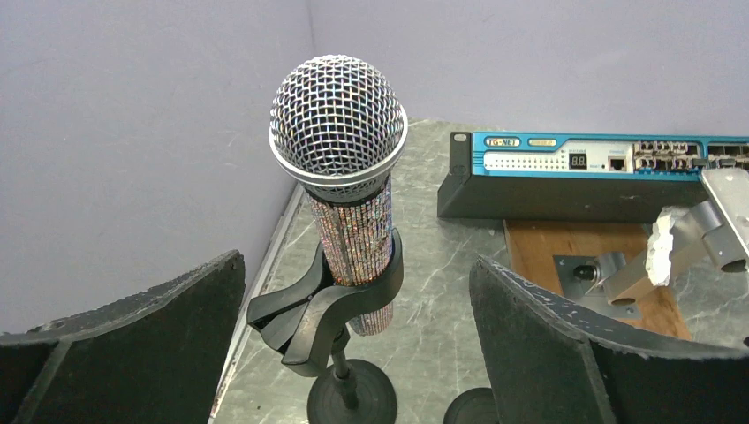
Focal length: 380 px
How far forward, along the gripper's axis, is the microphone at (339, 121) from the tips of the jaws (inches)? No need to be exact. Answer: About 1 inch.
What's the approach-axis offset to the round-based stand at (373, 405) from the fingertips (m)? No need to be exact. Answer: That'd be 0.03 meters.
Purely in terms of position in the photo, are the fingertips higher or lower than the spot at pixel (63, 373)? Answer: In the photo, the fingertips appear higher than the spot at pixel (63, 373).
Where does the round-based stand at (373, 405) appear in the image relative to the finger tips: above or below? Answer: The round-based stand at (373, 405) appears below the finger tips in the image.
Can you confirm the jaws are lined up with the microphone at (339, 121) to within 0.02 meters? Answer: no
